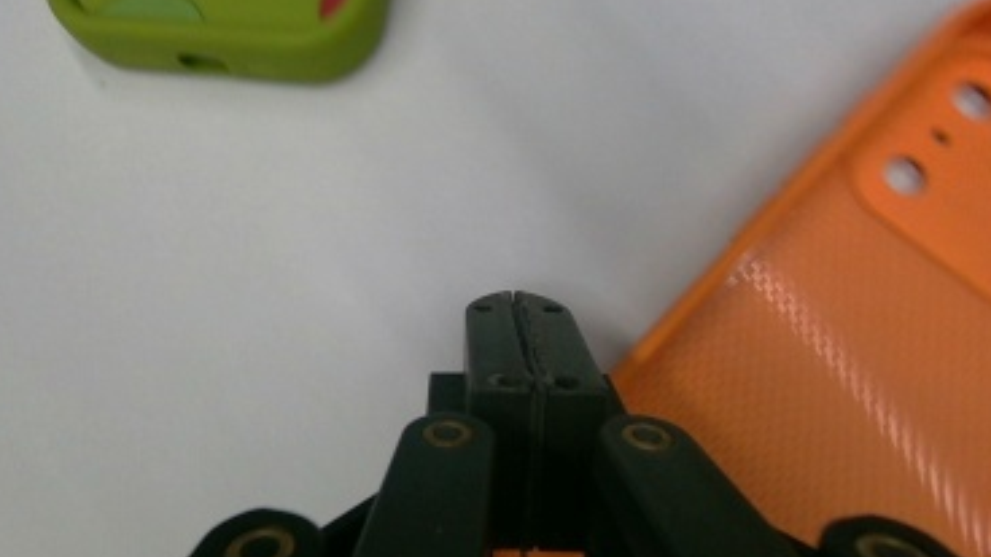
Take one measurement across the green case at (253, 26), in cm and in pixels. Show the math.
True span: about 7.0 cm
Edge pixels: (65, 26), (383, 26)
Span in pixels = 383 - 65 = 318 px
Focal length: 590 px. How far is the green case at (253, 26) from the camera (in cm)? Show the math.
Depth = focal length * true span / span in pixels = 590 * 7.0 / 318 = 13.0 cm
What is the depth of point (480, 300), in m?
0.109
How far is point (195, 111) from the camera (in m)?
0.133
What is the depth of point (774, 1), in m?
0.121
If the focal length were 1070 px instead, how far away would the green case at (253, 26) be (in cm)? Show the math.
Depth = focal length * true span / span in pixels = 1070 * 7.0 / 318 = 23.6 cm
